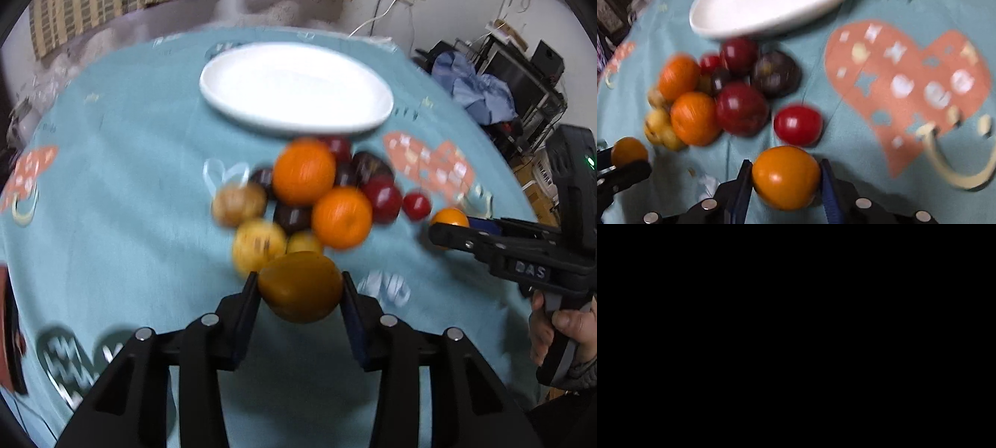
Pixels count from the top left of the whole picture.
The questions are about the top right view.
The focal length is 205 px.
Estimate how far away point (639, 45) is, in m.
0.35
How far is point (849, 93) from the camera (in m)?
0.15
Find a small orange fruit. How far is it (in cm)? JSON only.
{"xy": [785, 178], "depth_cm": 9.7}
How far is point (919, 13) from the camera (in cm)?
15.2
